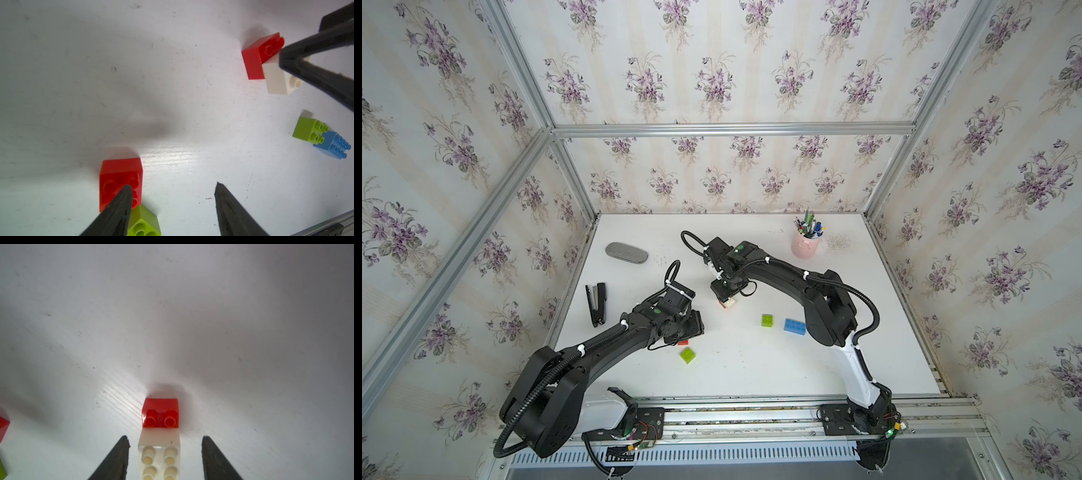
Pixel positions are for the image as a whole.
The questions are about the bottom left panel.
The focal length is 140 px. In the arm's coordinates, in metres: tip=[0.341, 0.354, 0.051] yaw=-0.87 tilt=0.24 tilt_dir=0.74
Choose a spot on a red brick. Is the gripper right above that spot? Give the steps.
Red brick: at (160, 412)
Going straight down, the gripper lands at: (162, 438)
Gap right in the picture ~ -0.002 m
Gap up in the picture ~ 0.011 m
Picture right, in the arm's axes = (cos(yaw), sin(yaw)) = (cos(-0.87), sin(-0.87)) = (0.645, -0.764)
Picture up, in the arm's axes = (-sin(yaw), cos(yaw)) = (0.764, 0.645)
Move = gap right * picture right + gap up * picture up = -0.002 * (0.645, -0.764) + 0.011 * (0.764, 0.645) = (0.007, 0.009) m
New position = tip + move = (0.341, 0.354) + (0.007, 0.009) = (0.348, 0.363) m
Length of the move = sqrt(0.007**2 + 0.009**2) = 0.011 m
Lined up (within 0.02 m)? 0.011 < 0.02, so yes
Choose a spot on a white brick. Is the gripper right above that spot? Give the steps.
White brick: at (159, 460)
Going straight down, the gripper lands at: (162, 438)
Gap right in the picture ~ -0.004 m
Gap up in the picture ~ -0.017 m
Picture right, in the arm's axes = (cos(yaw), sin(yaw)) = (cos(-0.87), sin(-0.87)) = (0.645, -0.764)
Picture up, in the arm's axes = (-sin(yaw), cos(yaw)) = (0.764, 0.645)
Move = gap right * picture right + gap up * picture up = -0.004 * (0.645, -0.764) + (-0.017) * (0.764, 0.645) = (-0.016, -0.008) m
New position = tip + move = (0.341, 0.354) + (-0.016, -0.008) = (0.325, 0.346) m
Length of the move = sqrt((-0.016)**2 + (-0.008)**2) = 0.018 m
Lined up (within 0.02 m)? 0.018 < 0.02, so yes
